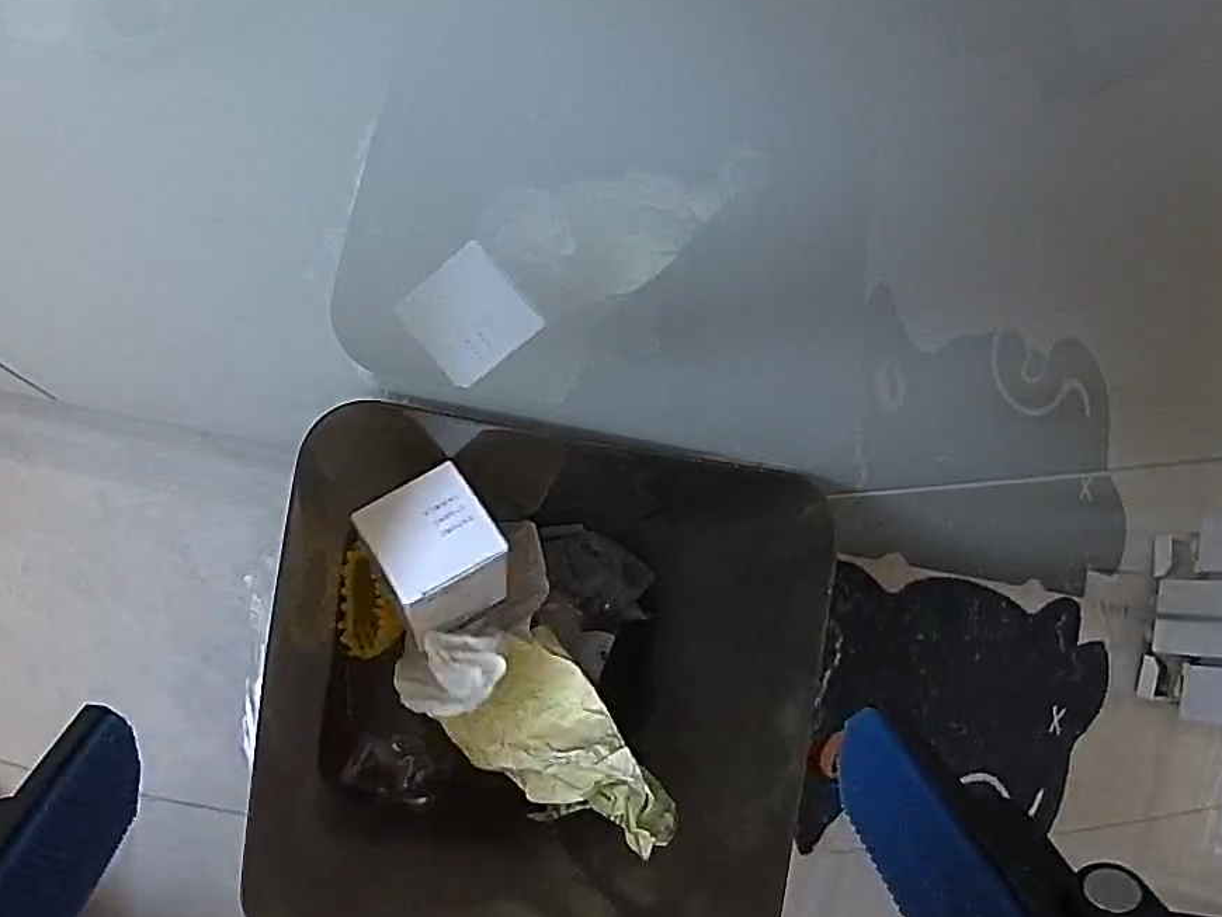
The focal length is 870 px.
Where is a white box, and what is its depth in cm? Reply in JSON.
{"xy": [434, 542], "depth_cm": 32.4}
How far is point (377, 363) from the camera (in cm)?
25.2
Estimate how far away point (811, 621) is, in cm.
29.8
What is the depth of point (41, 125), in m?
0.116
